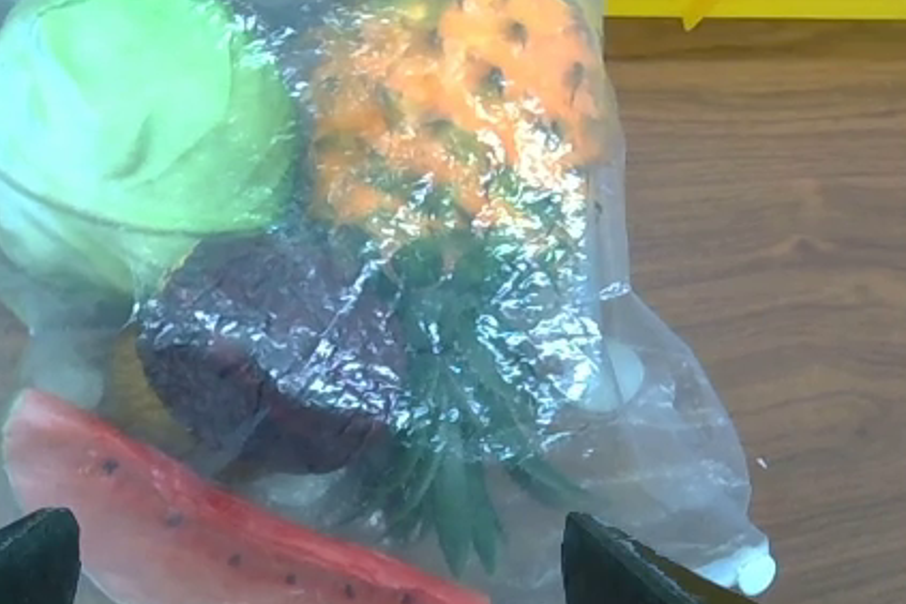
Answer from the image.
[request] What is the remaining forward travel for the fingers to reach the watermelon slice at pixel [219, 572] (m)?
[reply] 0.046 m.
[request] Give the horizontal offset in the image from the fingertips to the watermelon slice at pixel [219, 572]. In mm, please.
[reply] 35 mm left.
